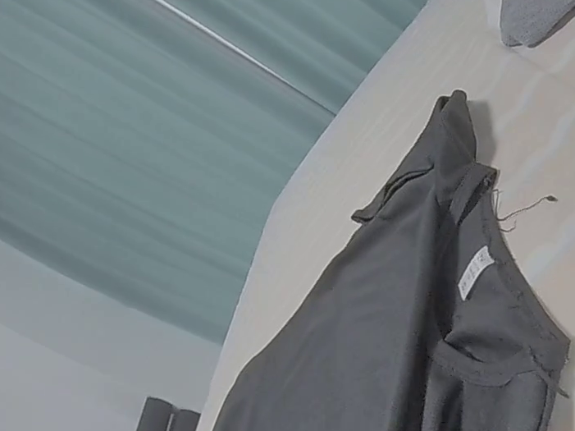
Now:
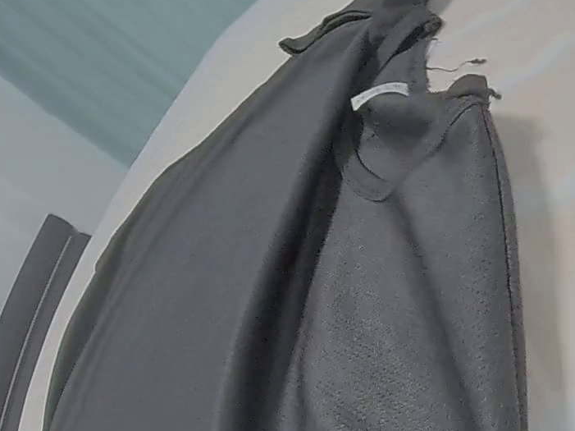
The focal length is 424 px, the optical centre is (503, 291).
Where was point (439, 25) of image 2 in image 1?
[495, 175]
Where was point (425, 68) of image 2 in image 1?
[497, 220]
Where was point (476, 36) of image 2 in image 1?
[536, 179]
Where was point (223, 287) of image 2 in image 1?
out of view
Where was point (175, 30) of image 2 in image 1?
[227, 213]
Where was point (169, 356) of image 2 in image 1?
out of view
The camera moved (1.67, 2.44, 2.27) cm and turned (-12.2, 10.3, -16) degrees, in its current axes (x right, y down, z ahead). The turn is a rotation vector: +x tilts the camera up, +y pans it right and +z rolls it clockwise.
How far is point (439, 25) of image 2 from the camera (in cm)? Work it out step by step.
In image 1: (495, 175)
Lens distortion: too large to triangulate
Depth: about 24.4 cm
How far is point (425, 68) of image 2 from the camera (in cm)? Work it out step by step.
In image 1: (497, 220)
Lens distortion: too large to triangulate
Depth: about 22.3 cm
